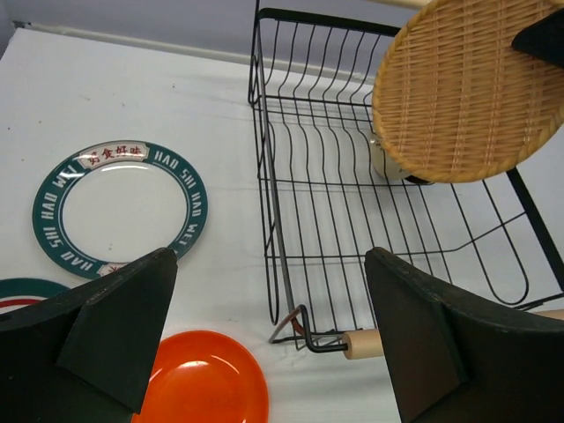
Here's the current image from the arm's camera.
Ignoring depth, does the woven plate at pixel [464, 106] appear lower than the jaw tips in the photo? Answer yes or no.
No.
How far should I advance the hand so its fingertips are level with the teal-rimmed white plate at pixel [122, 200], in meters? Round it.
0.22 m.
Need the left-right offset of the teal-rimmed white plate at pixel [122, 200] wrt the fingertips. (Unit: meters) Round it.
Left 0.20 m.
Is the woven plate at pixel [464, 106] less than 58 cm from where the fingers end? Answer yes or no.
Yes.
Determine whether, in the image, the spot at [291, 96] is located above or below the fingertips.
Above.
